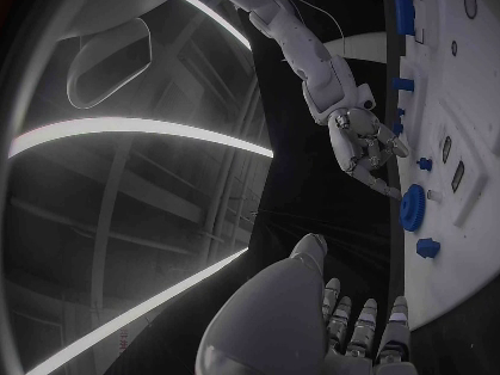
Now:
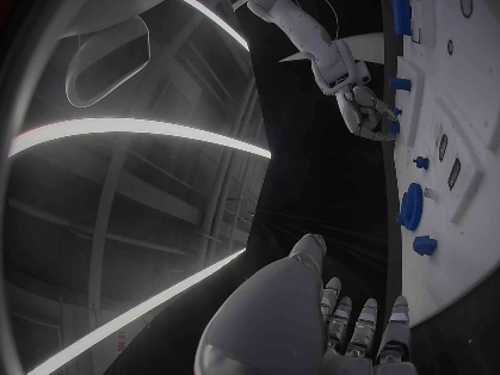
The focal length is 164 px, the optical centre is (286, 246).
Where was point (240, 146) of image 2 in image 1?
[242, 145]
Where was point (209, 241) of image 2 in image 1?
[211, 241]
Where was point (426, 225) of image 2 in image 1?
[429, 227]
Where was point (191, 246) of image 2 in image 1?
[193, 245]
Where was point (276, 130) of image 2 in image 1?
[278, 130]
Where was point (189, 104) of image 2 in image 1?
[191, 103]
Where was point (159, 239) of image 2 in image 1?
[161, 238]
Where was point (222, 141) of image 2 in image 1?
[225, 141]
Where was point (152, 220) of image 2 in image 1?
[154, 219]
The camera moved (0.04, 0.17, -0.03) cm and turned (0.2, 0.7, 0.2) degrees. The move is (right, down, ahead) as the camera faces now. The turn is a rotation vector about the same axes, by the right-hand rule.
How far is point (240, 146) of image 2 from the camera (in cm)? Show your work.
In image 1: (242, 145)
Lens distortion: too large to triangulate
Depth by eye ~ 164.3 cm
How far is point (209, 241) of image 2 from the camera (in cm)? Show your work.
In image 1: (211, 241)
Lens distortion: too large to triangulate
Depth by eye ~ 200.2 cm
